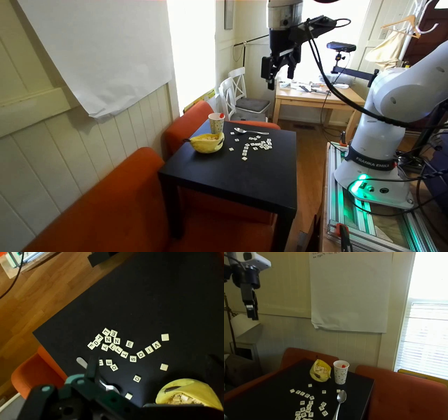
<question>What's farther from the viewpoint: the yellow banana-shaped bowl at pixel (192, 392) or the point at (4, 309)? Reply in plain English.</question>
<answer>Of the yellow banana-shaped bowl at pixel (192, 392) and the point at (4, 309), the more remote from the camera is the point at (4, 309).</answer>
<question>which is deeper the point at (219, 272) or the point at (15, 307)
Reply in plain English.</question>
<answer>Of the point at (219, 272) and the point at (15, 307), the more remote from the camera is the point at (15, 307).</answer>
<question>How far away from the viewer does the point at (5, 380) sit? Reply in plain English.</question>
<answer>The point at (5, 380) appears at a camera distance of 2.071 meters.</answer>
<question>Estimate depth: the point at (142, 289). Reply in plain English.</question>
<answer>The scene depth at the point at (142, 289) is 0.496 meters.</answer>
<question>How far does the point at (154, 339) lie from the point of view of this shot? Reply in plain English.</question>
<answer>Measured from the camera, the point at (154, 339) is 0.539 meters away.</answer>
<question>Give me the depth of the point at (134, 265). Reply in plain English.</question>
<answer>The camera is separated from the point at (134, 265) by 0.479 meters.</answer>
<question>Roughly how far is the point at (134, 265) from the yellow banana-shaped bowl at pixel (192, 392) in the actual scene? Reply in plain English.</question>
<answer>The estimated distance from the yellow banana-shaped bowl at pixel (192, 392) to the point at (134, 265) is 0.353 meters.</answer>
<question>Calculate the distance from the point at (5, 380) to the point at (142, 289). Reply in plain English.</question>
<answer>From the point at (5, 380) to the point at (142, 289) it is 2.058 meters.</answer>
